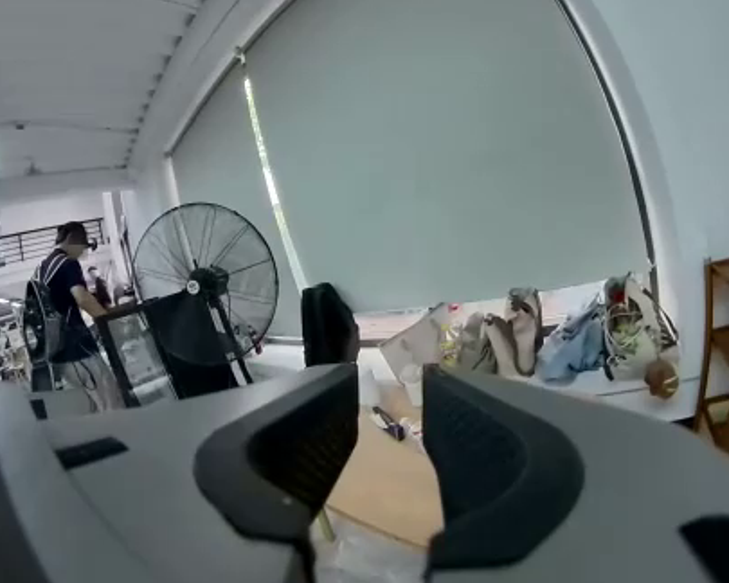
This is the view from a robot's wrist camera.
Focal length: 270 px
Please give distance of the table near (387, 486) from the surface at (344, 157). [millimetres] 1285 mm.
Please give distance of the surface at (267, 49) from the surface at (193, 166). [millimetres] 1429 mm.
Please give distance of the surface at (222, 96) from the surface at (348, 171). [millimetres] 1470 mm.
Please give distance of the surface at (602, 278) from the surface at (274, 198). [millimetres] 1758 mm.
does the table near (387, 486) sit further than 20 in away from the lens Yes.
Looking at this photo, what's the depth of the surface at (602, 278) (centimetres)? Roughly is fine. 78 cm.
